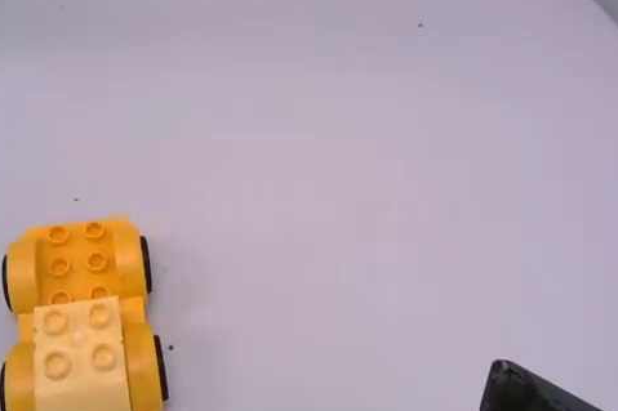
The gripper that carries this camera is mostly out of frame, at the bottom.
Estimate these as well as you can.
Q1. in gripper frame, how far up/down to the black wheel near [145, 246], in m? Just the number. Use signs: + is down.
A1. 0.042

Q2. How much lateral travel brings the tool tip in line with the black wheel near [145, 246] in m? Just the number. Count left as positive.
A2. 0.041

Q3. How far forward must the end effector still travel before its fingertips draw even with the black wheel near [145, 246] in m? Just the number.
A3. 0.126

